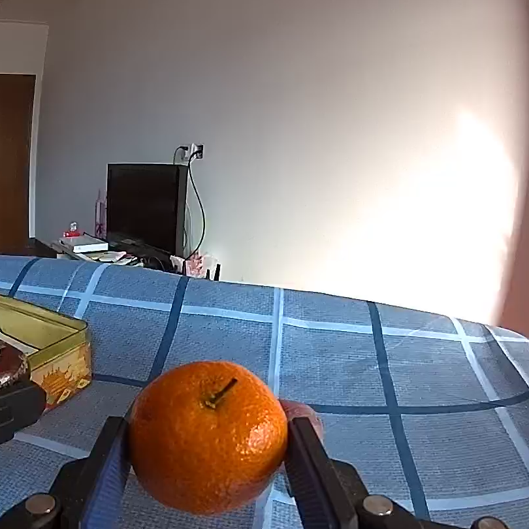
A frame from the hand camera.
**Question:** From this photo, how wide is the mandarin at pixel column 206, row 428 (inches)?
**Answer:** 1.7 in

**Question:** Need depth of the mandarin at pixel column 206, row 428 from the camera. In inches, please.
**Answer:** 3.9 in

